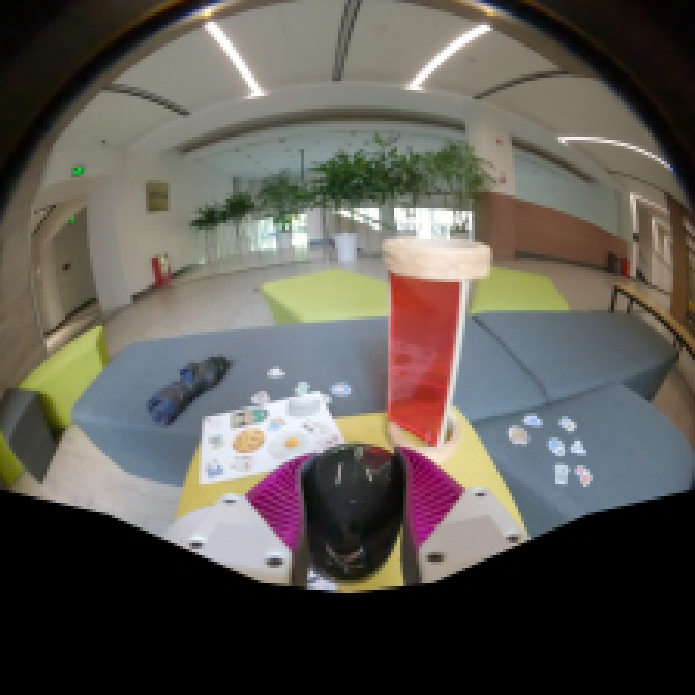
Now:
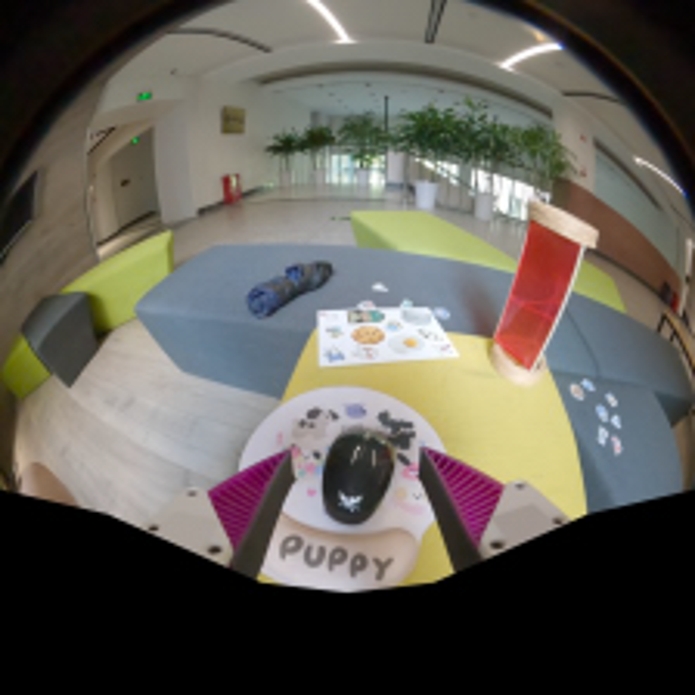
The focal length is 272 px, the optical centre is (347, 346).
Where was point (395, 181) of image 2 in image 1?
[317, 238]
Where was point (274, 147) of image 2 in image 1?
[198, 221]
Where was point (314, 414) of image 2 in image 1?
hidden
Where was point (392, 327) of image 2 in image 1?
[274, 426]
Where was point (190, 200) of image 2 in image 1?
[124, 286]
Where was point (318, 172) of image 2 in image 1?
[242, 241]
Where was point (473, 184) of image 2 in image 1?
[392, 223]
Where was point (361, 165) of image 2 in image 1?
[283, 228]
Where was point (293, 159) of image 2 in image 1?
[217, 231]
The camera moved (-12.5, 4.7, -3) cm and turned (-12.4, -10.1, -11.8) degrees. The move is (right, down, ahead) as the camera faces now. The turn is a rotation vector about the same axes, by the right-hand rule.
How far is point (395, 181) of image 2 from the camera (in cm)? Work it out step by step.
In image 1: (317, 238)
Lens distortion: too large to triangulate
Estimated depth ≈ 467.0 cm
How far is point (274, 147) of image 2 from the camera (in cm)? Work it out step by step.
In image 1: (198, 221)
Lens distortion: too large to triangulate
Estimated depth ≈ 489.7 cm
